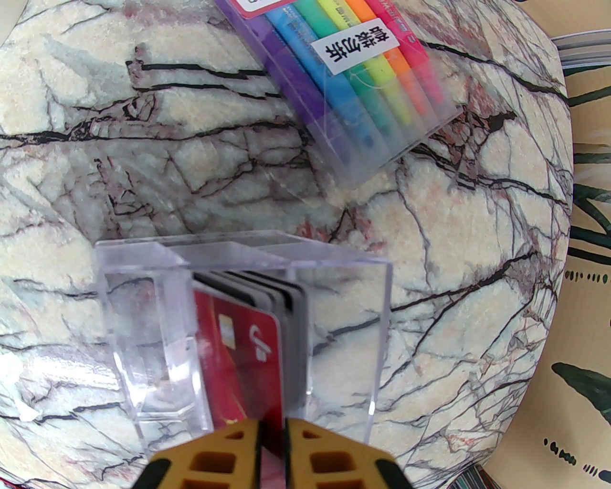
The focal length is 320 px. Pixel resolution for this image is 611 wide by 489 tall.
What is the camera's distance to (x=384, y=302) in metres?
0.180

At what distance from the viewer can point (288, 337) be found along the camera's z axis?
76 mm

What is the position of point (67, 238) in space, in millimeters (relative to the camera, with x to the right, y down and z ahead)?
(-103, -5, 134)

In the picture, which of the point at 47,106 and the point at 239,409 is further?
the point at 47,106

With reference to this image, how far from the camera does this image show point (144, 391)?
15.6 centimetres

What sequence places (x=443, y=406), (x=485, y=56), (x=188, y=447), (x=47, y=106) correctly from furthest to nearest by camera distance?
(x=443, y=406), (x=485, y=56), (x=47, y=106), (x=188, y=447)

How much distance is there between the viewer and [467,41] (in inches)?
6.52

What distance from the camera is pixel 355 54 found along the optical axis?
0.133 meters

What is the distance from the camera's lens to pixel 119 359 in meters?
0.150

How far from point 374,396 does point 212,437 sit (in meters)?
0.158

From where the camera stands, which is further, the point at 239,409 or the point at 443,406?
the point at 443,406

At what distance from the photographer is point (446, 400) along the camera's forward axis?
21.7cm

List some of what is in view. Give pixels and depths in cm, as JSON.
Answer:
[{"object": "red card", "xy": [238, 354], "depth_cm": 8.9}]

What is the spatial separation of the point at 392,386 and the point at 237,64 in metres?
0.220

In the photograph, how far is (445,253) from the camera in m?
0.186

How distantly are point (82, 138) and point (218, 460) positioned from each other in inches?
5.75

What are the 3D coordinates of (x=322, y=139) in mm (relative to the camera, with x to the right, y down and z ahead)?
(22, -50, 141)

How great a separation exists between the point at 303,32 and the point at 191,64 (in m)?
0.056
